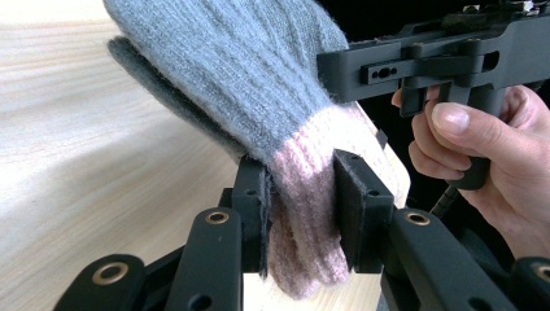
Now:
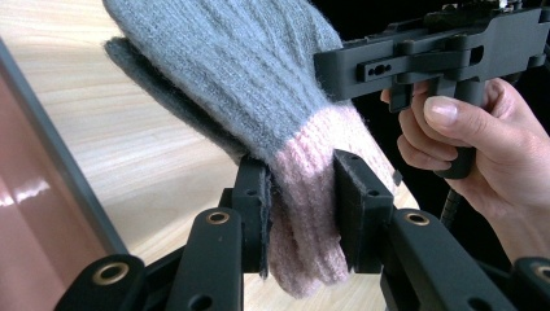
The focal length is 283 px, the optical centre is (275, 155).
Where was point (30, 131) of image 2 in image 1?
out of view
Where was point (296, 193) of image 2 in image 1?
moved
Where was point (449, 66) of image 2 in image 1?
moved
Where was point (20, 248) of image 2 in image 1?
out of view
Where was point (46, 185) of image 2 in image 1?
out of view
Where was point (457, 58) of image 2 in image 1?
moved
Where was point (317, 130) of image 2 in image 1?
moved
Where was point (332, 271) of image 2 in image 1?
moved
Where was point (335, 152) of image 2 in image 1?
moved
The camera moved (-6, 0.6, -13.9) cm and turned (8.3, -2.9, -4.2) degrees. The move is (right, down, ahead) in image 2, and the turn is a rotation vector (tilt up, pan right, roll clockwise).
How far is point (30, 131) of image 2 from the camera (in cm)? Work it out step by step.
In image 1: out of view, so can't triangulate
Estimated depth: about 13.0 cm
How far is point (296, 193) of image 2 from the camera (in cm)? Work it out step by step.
In image 1: it moved, so can't triangulate
Estimated depth: about 9.0 cm
